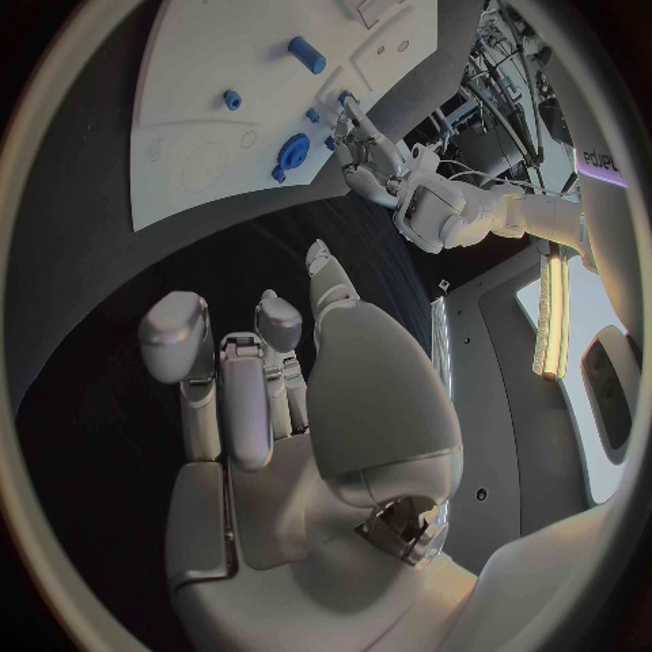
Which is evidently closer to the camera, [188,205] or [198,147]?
[198,147]

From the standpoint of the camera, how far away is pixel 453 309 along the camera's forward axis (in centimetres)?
220.6

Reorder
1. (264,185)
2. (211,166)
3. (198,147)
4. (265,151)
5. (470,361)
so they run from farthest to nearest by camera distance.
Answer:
(470,361), (264,185), (265,151), (211,166), (198,147)

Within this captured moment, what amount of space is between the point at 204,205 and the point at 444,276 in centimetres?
299.1

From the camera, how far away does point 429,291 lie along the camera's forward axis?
8.247ft

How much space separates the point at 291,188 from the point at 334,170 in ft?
0.55

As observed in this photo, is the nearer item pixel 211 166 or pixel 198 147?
pixel 198 147

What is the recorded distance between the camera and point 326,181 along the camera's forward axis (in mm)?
504

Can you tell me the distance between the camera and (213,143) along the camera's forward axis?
0.15 m

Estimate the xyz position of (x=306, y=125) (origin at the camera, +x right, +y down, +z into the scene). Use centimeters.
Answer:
(-2.3, -25.7, 22.6)

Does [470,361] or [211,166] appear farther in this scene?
[470,361]

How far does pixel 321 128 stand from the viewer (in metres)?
0.25

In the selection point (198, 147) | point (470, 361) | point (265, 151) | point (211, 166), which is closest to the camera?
point (198, 147)

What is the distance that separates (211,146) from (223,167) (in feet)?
0.14

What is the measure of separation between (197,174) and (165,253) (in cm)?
13.0

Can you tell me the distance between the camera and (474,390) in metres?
1.31

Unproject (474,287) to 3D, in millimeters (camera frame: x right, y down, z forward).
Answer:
(2269, -454, 2114)

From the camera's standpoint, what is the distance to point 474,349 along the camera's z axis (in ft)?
5.13

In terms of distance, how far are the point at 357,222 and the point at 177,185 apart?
1643 mm

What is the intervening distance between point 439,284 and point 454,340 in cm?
87.8

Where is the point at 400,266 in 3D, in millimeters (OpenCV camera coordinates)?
(992, -590, 2124)

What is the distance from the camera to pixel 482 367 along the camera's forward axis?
1.37 m

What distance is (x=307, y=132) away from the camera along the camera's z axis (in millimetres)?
243
